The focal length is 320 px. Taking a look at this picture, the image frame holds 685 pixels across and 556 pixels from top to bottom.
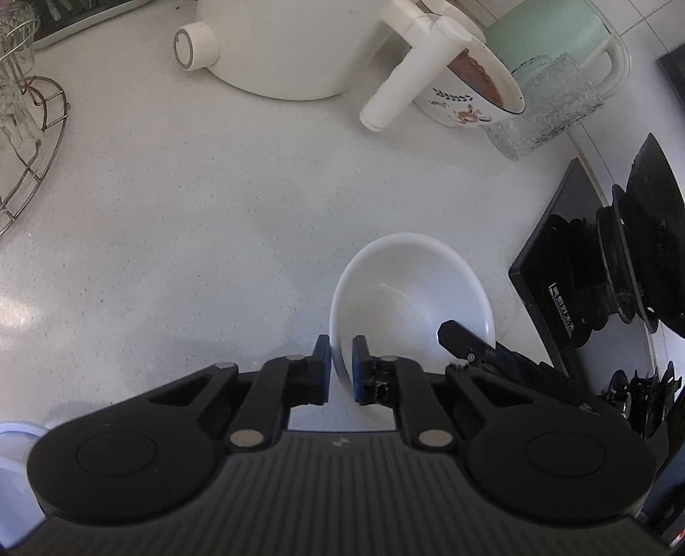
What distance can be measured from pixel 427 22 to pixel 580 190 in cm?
47.8

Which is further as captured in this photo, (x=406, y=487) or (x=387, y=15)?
(x=387, y=15)

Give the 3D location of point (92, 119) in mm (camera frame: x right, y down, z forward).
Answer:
(-183, -111, 162)

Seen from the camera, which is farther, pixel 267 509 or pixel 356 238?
pixel 356 238

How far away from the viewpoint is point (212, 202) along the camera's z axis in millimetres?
189

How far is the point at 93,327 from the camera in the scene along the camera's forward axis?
0.457ft

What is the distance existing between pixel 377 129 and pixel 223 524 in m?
0.26

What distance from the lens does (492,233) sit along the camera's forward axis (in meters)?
0.30

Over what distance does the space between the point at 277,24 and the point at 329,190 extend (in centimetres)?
12.5

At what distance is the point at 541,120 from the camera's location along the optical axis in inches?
11.74

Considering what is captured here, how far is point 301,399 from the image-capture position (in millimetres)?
102

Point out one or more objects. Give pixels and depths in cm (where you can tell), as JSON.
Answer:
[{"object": "pale green pitcher", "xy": [552, 38], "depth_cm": 28.3}, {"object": "wire rack", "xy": [30, 149]}, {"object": "white countertop", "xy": [171, 223], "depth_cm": 17.5}, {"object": "white bowl", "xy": [410, 291], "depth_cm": 20.8}]

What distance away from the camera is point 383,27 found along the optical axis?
17.3 cm

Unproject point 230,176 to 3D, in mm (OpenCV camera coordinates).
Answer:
(-74, -62, 198)

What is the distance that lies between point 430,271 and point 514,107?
239 mm

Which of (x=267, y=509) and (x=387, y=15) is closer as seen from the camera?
(x=267, y=509)

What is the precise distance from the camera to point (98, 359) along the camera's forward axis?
0.446ft

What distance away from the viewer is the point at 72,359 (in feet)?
0.42
